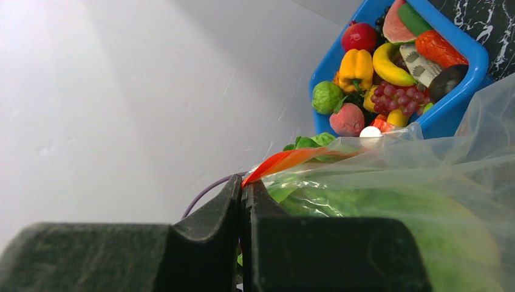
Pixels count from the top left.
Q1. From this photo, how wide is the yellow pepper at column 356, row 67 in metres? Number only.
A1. 0.067

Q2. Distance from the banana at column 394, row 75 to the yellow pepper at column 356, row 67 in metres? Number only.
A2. 0.080

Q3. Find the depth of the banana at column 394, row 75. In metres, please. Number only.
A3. 0.486

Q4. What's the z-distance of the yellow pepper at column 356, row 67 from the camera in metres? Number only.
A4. 0.539

